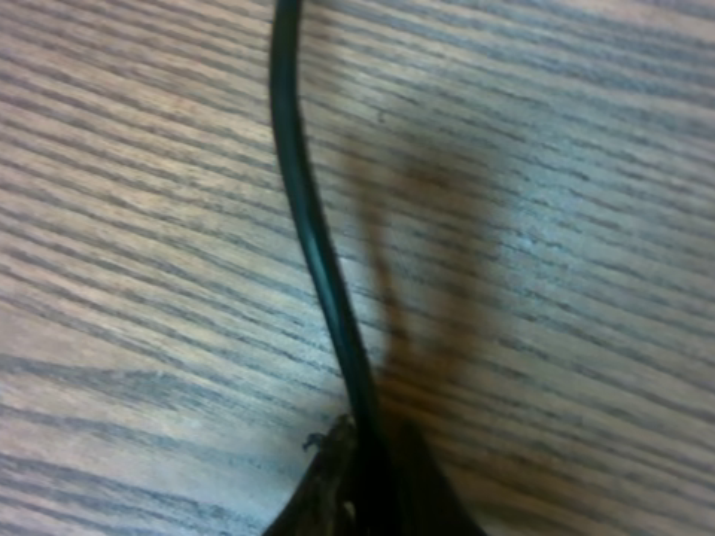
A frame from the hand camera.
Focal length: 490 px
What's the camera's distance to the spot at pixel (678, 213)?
~0.087 meters

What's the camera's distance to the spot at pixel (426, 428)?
~0.097 meters

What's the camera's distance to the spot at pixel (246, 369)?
~0.102 meters

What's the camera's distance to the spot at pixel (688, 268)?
~0.087 meters

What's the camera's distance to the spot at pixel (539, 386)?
~0.093 meters

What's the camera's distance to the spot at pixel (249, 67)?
~0.098 meters

